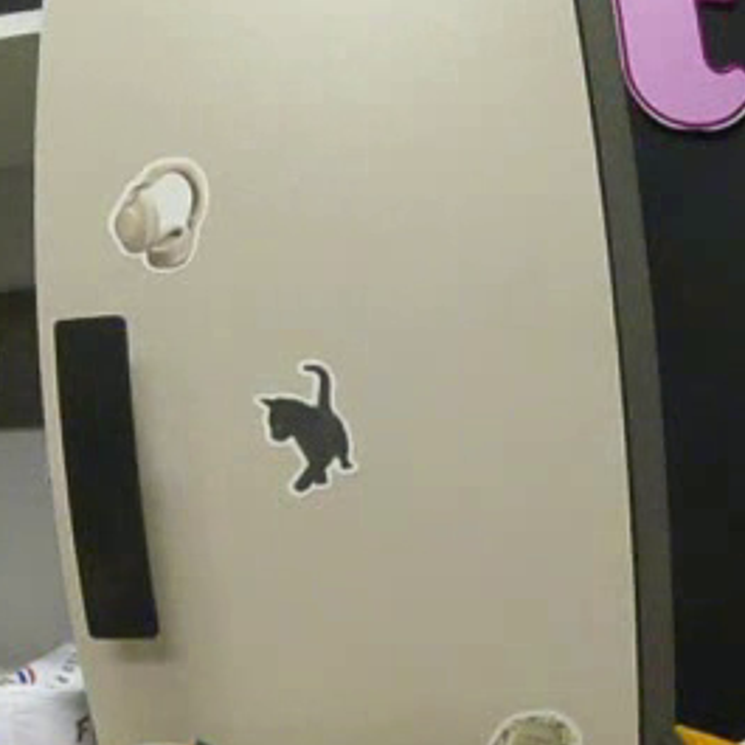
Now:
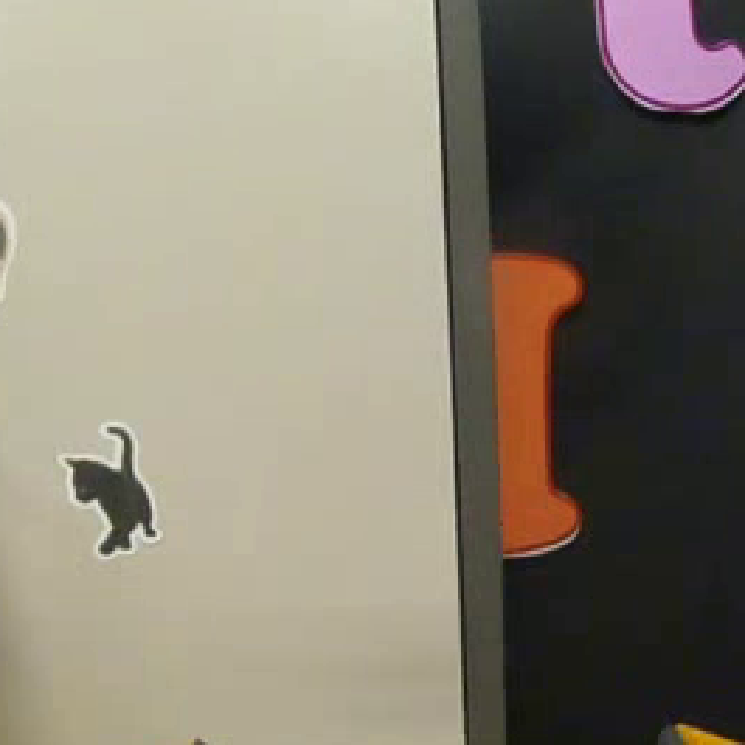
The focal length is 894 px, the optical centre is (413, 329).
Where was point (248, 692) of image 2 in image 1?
[436, 620]
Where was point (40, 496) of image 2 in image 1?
[235, 436]
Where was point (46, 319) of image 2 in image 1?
[237, 270]
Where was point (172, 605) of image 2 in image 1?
[367, 537]
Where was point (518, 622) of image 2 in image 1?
hidden
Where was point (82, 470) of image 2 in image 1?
[279, 409]
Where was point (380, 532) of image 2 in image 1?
[559, 452]
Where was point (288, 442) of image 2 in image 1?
[475, 373]
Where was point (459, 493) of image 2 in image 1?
[625, 413]
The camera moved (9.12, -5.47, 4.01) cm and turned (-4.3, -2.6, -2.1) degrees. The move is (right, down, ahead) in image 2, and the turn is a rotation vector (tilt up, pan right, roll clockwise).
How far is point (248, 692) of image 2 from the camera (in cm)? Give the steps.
Match in image 1: (436, 620)
Lens distortion: too large to triangulate
Depth by eye ≈ 34.0 cm
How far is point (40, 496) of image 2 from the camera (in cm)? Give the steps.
Match in image 1: (235, 436)
Lens distortion: too large to triangulate
Depth by eye ≈ 33.5 cm
